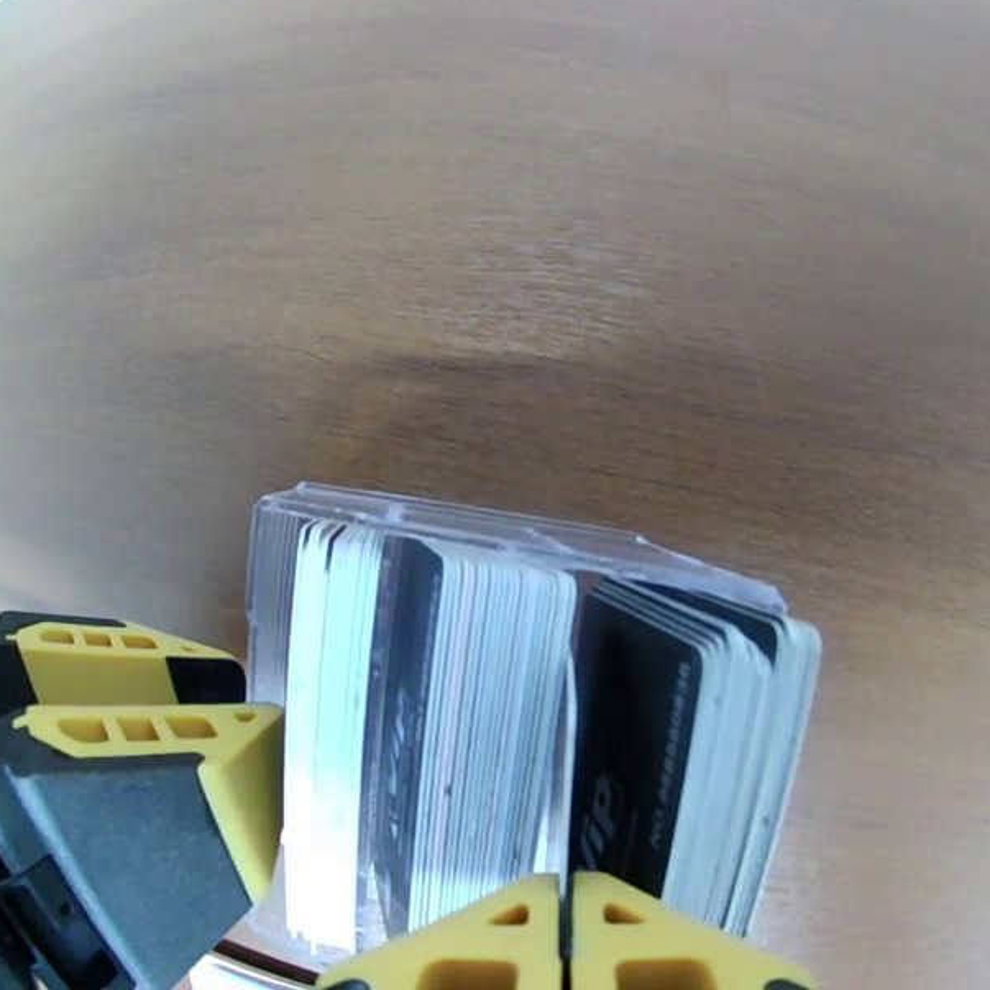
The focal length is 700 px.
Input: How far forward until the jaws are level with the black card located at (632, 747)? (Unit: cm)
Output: 1.6 centimetres
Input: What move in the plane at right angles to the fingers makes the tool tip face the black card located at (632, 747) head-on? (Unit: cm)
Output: Right: 0.4 centimetres, then up: 1.2 centimetres
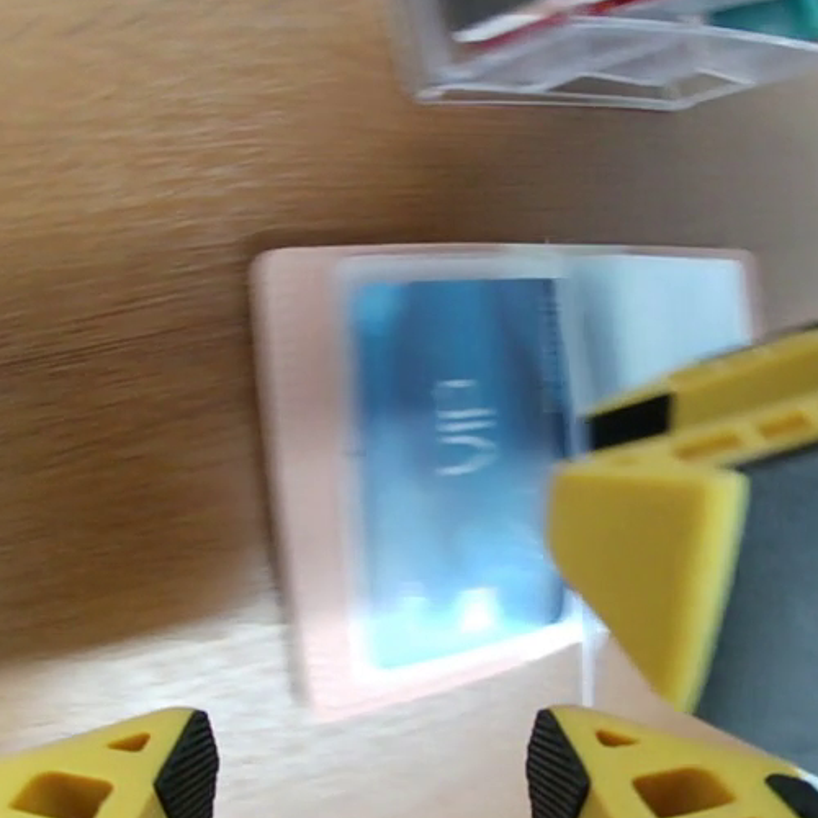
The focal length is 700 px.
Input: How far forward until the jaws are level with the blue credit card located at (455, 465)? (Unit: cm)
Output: 7.1 centimetres
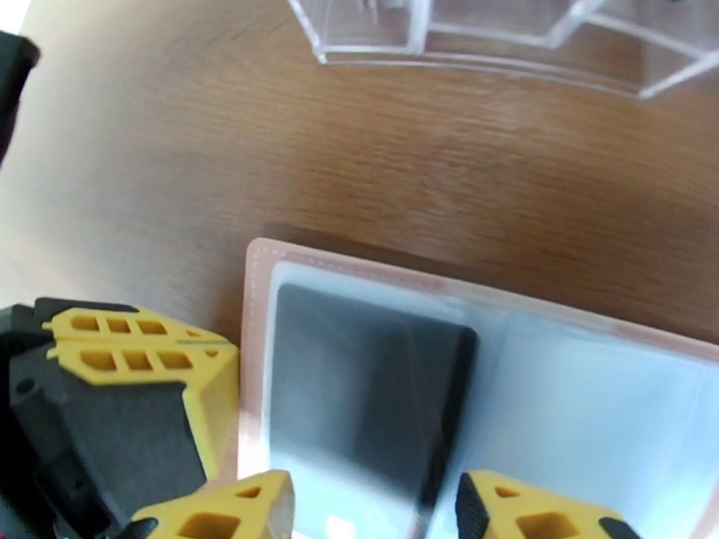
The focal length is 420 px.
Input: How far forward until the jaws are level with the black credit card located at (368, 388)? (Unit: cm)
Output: 2.8 centimetres
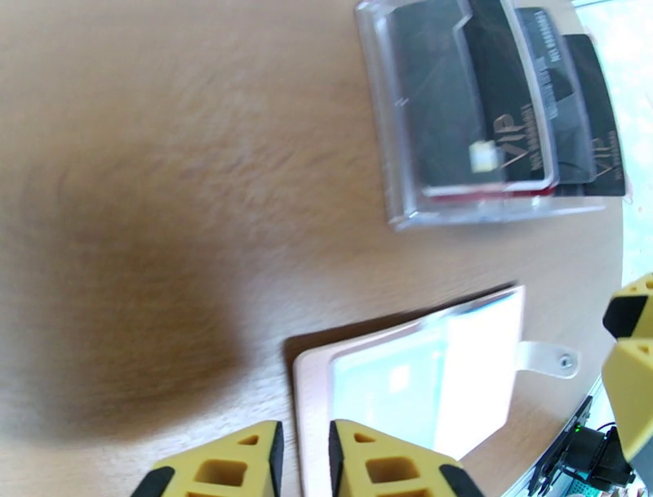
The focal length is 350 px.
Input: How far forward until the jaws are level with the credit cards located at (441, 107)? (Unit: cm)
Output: 7.1 centimetres
